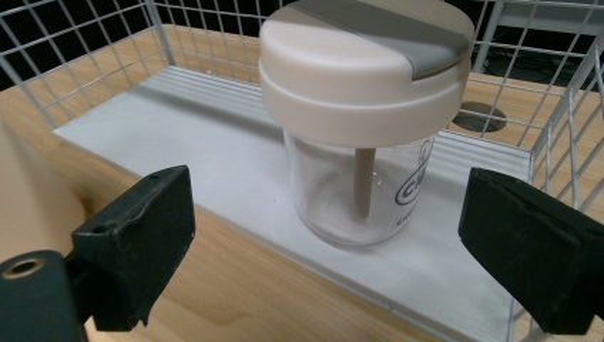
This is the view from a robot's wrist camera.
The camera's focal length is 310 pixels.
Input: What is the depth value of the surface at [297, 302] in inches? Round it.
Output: 7
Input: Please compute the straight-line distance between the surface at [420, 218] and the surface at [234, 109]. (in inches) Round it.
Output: 8
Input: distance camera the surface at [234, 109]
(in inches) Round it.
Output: 12
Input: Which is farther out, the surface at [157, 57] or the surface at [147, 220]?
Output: surface at [157, 57]
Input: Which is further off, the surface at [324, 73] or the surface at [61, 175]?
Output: surface at [61, 175]
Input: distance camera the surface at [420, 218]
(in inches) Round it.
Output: 7
